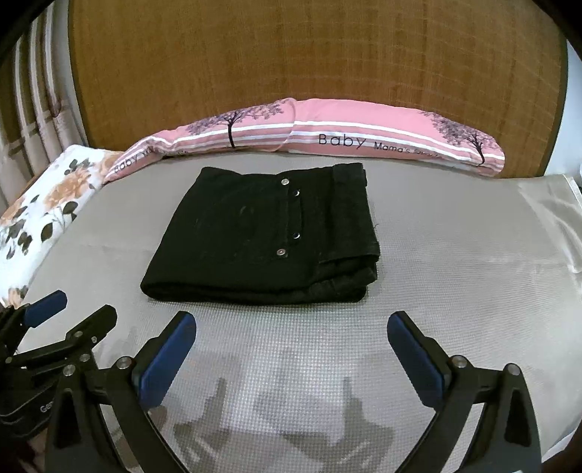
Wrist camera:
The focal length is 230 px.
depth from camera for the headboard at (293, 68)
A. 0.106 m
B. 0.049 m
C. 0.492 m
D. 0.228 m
C.
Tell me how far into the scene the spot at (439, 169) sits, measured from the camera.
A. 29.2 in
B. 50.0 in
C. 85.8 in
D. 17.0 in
D.
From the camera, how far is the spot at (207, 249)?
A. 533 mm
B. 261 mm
B.
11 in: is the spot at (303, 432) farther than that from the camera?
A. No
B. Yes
A.
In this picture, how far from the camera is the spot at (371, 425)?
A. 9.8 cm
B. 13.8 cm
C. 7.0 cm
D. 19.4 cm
B.
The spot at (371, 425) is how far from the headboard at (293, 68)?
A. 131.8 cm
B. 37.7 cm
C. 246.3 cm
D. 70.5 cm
D.
